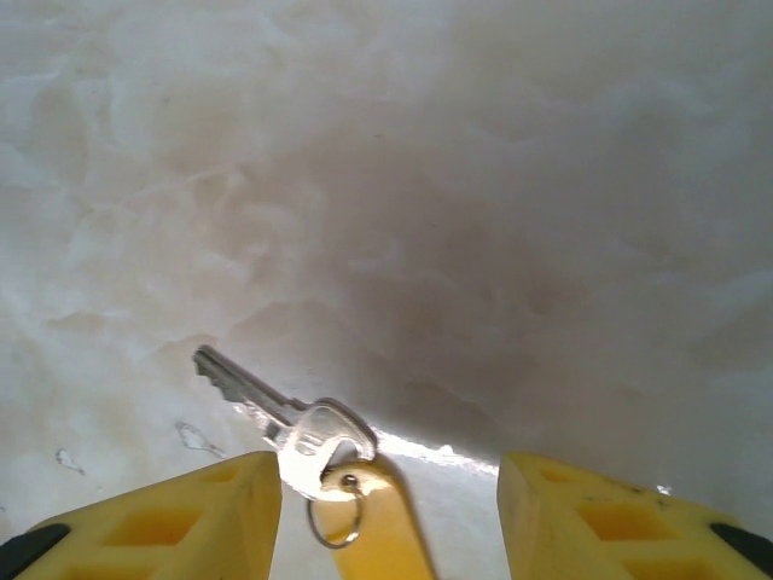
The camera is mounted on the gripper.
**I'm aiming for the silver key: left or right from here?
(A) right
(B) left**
(B) left

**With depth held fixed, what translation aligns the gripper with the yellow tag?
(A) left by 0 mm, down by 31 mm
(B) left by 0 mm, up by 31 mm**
(A) left by 0 mm, down by 31 mm

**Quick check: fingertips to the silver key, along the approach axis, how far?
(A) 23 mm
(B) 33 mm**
(A) 23 mm

